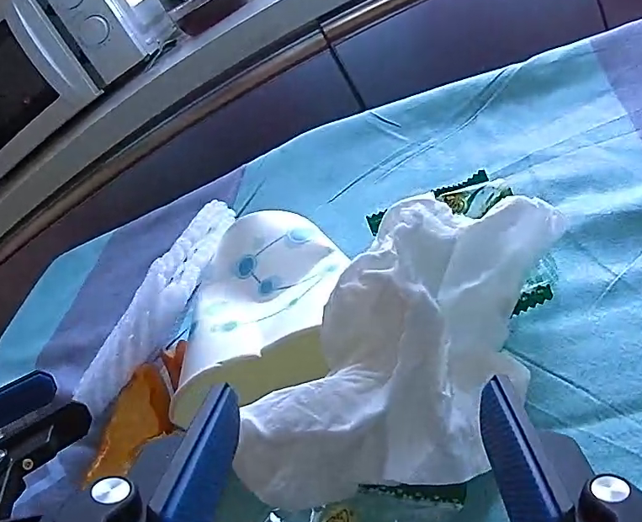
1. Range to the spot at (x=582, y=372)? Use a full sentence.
The depth of the spot at (x=582, y=372) is 0.145 m.
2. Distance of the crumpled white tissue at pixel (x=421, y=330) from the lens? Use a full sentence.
From the viewpoint of this photo, the crumpled white tissue at pixel (x=421, y=330) is 0.137 m away.
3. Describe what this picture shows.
A gripper is over a blue and purple cloth with a crumpled white tissue, a paper cup on its side, a piece of orange peel, white foam netting and some green-edged wrappers on it.
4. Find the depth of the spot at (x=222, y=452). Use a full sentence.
From where the picture was taken, the spot at (x=222, y=452) is about 0.110 m away.
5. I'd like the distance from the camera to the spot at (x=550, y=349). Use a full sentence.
Along the camera's viewing axis, the spot at (x=550, y=349) is 0.157 m out.
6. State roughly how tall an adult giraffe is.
About 5 metres
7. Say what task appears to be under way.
The gripper seems to be picking up litter from the cloth.
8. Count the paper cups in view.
One paper cup
